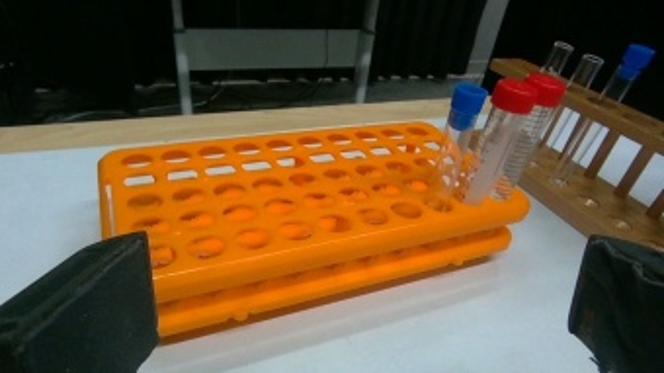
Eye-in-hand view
Input: Determine the physical width of the red cap at 516,92.
Output: The red cap at 516,92: about 21mm.
Input: Tell me how far into the scene the orange rack at 286,217 sits, measured from the camera.
Output: Estimated at 224mm.
Input: what's the real distance the orange rack at 286,217 to the wooden rack at 596,206
Output: Straight line: 265mm.
Input: how far away is the red cap at 516,92 from the camera in this shot
Output: About 206mm.
